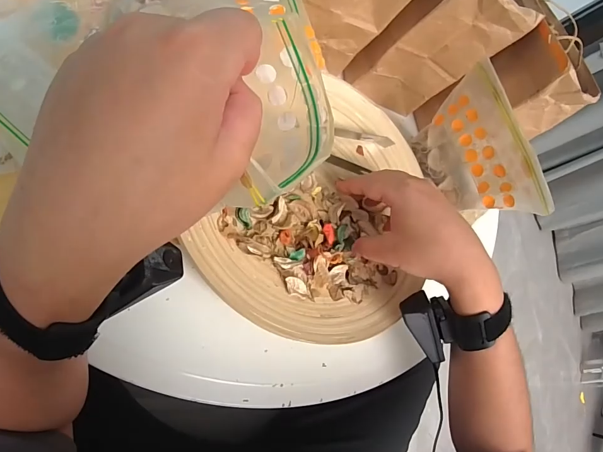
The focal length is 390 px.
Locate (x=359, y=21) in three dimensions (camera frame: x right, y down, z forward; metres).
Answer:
(0.067, -0.233, 0.392)

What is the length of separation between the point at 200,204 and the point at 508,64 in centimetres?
43.2

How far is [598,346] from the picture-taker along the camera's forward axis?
198.6 centimetres

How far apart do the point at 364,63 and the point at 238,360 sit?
1.251 feet

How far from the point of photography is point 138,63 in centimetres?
10.5

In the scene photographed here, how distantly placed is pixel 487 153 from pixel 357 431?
1.304 feet

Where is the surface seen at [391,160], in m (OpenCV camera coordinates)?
(0.106, -0.078, 0.447)

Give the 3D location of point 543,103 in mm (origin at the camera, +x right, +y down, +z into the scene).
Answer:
(295, -159, 394)

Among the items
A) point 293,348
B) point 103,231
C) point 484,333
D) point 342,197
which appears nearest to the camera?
point 103,231

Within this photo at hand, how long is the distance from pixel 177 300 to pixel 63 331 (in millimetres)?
176

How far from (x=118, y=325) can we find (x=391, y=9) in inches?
16.48

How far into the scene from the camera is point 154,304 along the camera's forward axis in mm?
303

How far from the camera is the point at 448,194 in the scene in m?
0.44

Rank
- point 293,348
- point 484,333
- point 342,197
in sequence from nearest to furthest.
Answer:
point 484,333 < point 293,348 < point 342,197

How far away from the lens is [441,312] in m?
0.32

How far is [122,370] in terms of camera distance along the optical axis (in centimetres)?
27.3

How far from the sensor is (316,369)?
1.173ft

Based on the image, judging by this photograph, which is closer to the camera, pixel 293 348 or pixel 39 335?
pixel 39 335

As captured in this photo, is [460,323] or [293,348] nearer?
[460,323]

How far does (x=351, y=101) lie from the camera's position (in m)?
0.44

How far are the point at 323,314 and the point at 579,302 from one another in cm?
241.5

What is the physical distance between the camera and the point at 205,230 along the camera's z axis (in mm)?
311
